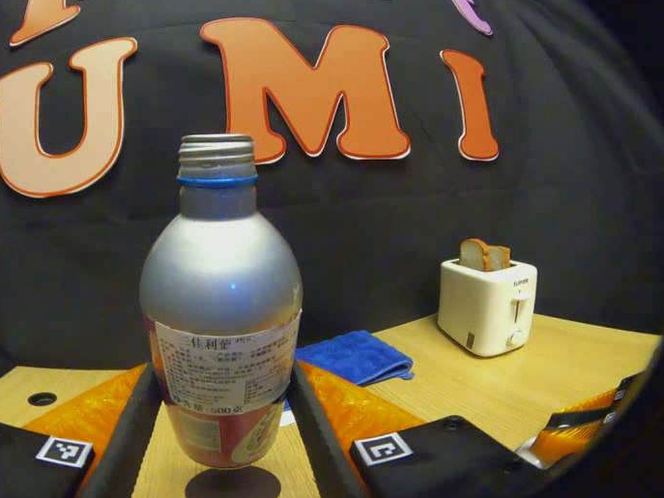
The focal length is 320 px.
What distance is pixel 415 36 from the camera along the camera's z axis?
50.2cm

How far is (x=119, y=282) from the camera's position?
0.357 metres

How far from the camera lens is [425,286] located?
0.589m

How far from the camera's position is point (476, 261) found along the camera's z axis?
48.9 cm

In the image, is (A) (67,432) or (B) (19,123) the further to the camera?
(B) (19,123)

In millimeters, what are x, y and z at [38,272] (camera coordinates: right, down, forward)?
(-413, 47, 294)

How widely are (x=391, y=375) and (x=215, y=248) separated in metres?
0.385

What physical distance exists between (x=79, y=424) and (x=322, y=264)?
0.429 metres

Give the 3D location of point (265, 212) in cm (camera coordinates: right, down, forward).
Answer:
(-9.4, -5.9, 42.9)

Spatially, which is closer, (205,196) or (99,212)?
(205,196)

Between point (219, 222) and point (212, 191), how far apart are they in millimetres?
12

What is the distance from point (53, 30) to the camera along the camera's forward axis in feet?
0.735

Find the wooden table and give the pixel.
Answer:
[472,384]

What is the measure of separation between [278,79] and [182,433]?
1.589ft

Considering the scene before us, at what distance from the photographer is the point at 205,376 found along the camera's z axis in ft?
0.306

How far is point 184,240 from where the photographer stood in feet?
0.291

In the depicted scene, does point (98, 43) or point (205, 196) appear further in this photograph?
point (98, 43)

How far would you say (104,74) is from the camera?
0.291 m
